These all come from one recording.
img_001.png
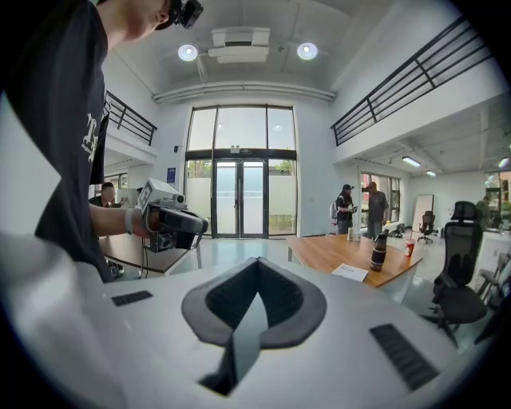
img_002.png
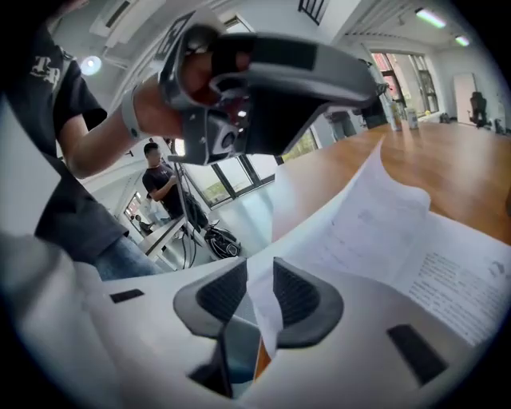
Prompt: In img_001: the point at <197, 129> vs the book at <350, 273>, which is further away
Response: The point at <197, 129> lies farther out.

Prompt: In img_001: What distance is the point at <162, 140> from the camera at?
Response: Its depth is about 318 cm.

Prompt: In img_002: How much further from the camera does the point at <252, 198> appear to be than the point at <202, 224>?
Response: The gap is 123 cm.

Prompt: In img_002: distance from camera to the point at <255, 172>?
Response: About 313 cm.

